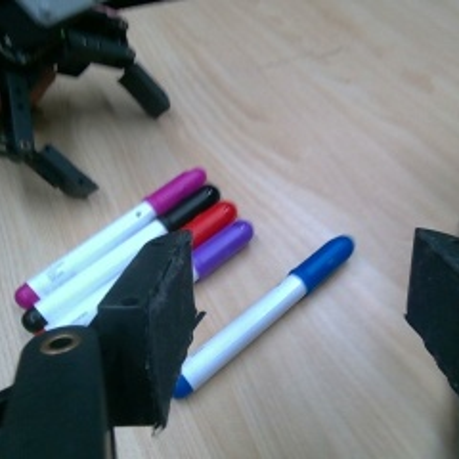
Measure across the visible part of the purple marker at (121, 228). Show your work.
Real span ≈ 13.2 cm
Endpoints: (17, 302), (203, 171)
Span in the image = √((203 − 17)² + (302 − 171)²) = 228 px
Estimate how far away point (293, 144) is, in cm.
32.4
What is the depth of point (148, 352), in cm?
6.9
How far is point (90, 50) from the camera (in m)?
0.283
